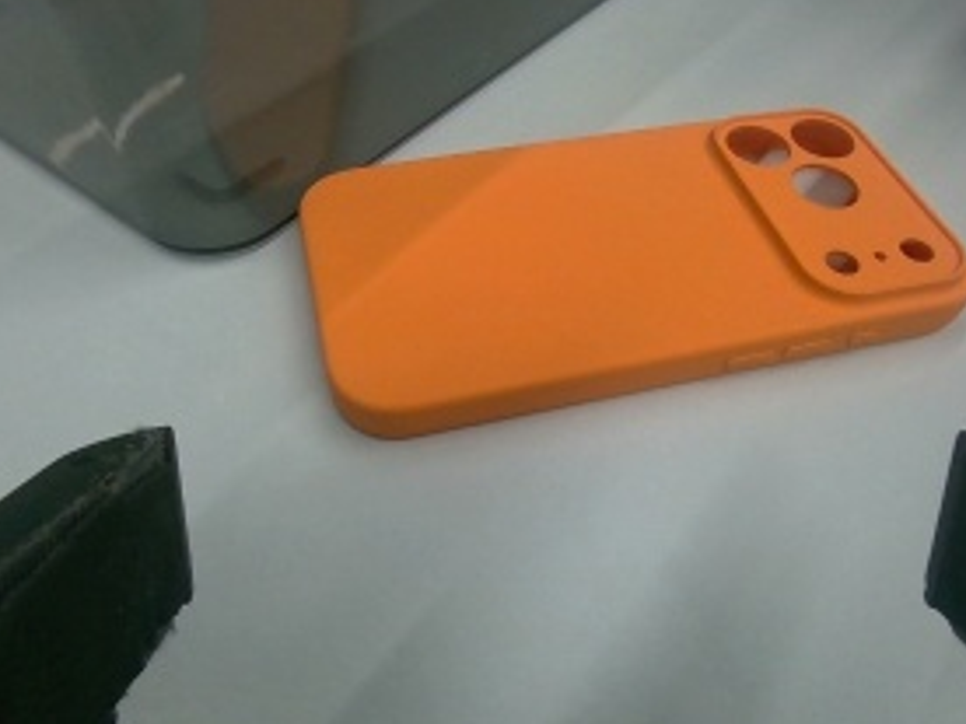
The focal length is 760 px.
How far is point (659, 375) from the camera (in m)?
0.16
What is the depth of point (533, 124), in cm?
22.4
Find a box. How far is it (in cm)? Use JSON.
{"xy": [183, 92], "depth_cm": 15.8}
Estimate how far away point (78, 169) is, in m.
0.19
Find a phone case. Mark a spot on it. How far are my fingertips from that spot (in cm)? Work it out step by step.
Where the fingertips would meet: at (554, 456), depth ~ 11.4 cm
Phone case: at (624, 264), depth ~ 17.4 cm
Forward = object depth - fingertip depth = 17.4 - 11.4 = 6.0 cm
Right of the fingertips ~ 2.1 cm
Down from the fingertips ~ -4.0 cm
Distance = sqrt(forward**2 + right**2 + down**2) = sqrt(6.0**2 + 2.1**2 + (-4.0)**2) = 7.5 cm
